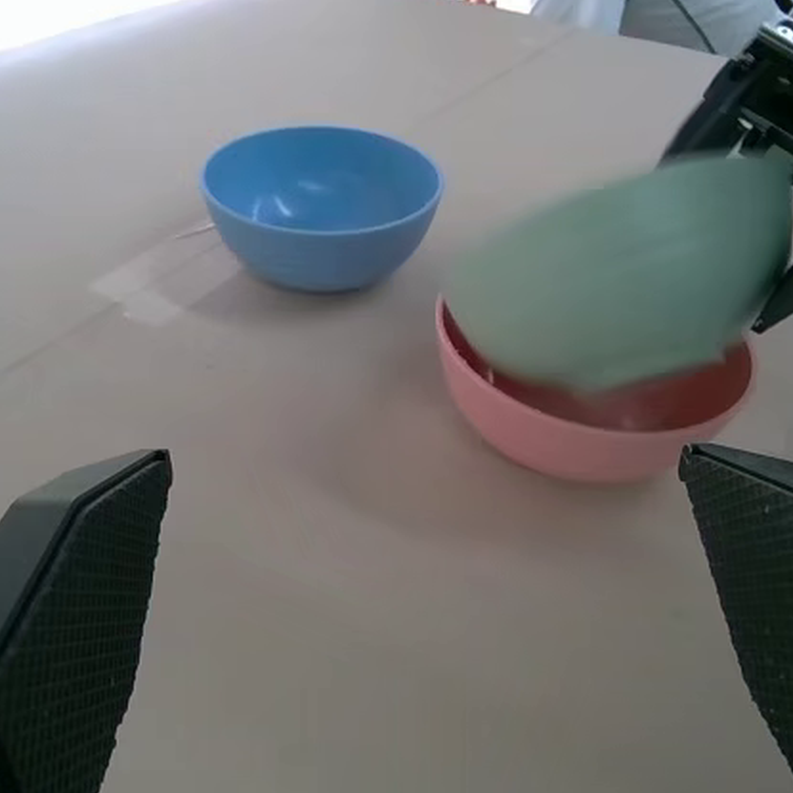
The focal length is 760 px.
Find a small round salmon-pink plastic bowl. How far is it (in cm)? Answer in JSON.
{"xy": [553, 430], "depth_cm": 27.1}
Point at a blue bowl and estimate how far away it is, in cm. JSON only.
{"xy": [323, 207], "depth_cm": 44.9}
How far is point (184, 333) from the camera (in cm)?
38.3
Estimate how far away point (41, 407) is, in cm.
34.0
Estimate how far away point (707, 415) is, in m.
0.291
